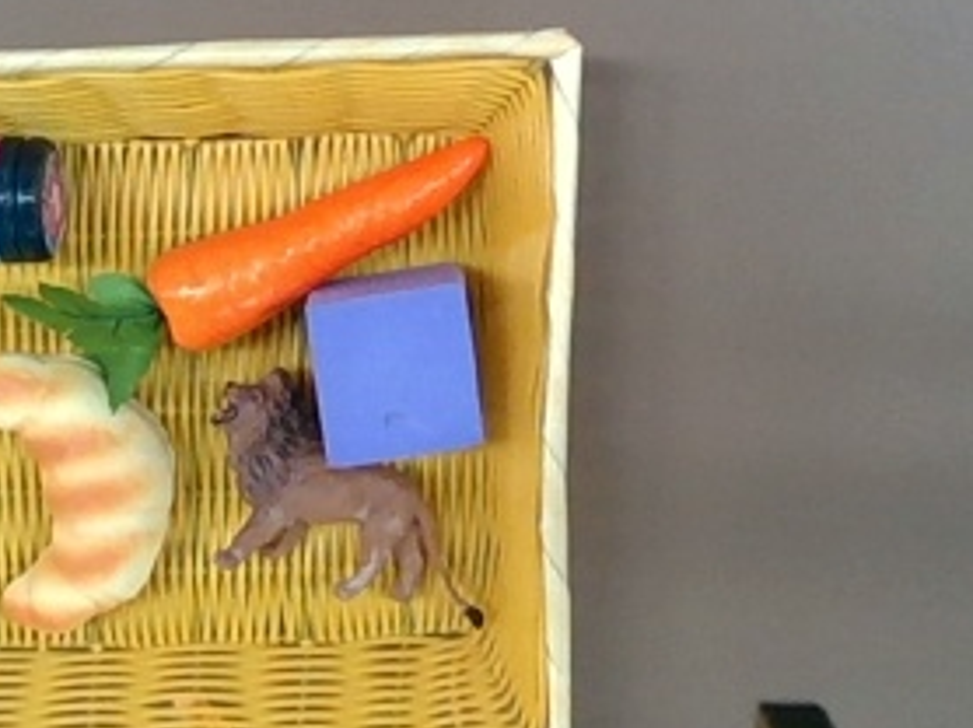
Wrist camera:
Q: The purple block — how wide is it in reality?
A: 6.0 centimeters
